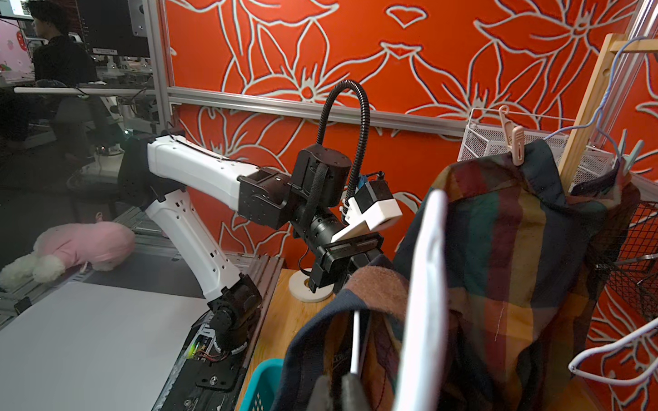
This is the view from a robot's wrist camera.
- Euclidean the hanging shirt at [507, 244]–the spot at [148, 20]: 32.7 inches.
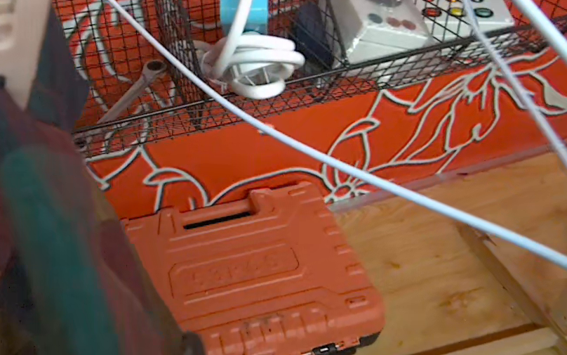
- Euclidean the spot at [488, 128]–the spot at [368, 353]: 15.2 inches.
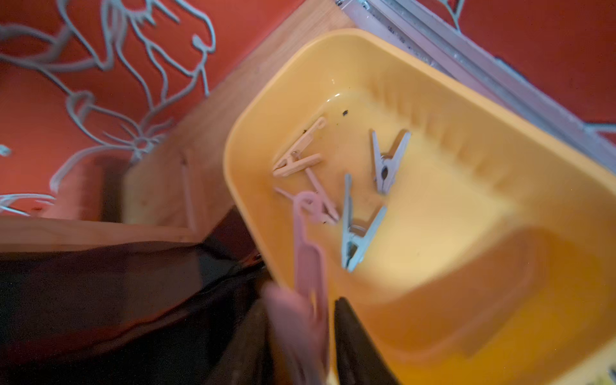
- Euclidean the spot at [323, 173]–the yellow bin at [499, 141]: 5.3 inches.
